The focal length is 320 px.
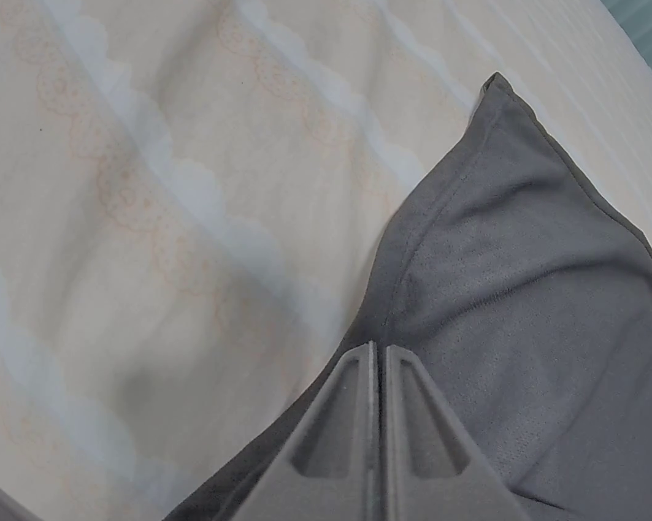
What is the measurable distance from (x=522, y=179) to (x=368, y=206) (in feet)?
0.324

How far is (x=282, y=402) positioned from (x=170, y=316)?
4.5cm

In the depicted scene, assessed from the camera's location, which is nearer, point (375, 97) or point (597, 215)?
point (375, 97)

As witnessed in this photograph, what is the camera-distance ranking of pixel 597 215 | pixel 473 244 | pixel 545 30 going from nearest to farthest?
pixel 473 244, pixel 597 215, pixel 545 30

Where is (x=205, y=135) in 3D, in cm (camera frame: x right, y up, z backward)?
(-4.5, 4.4, -10.9)

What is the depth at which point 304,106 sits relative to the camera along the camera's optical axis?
125 mm

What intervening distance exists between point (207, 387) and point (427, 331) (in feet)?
0.260

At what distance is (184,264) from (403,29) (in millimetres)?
176

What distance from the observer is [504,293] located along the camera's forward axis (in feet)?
0.454

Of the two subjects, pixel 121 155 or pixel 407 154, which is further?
pixel 407 154

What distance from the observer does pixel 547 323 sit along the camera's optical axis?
0.146m

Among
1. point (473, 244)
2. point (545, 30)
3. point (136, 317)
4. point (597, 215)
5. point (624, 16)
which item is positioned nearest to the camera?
point (136, 317)

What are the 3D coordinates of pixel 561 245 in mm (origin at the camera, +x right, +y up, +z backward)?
(135, 3, -155)

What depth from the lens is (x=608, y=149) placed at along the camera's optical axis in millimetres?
237

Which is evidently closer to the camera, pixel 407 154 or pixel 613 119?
pixel 407 154

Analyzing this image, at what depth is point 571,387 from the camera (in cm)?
14.1

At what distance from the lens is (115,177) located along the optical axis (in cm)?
9.6

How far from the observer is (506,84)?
163mm

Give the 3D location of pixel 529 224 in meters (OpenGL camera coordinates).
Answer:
(0.111, 0.016, -0.152)

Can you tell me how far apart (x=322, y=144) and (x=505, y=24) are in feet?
0.812

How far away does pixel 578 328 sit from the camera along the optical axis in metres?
0.153

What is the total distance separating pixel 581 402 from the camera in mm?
141

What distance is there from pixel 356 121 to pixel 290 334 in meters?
0.093
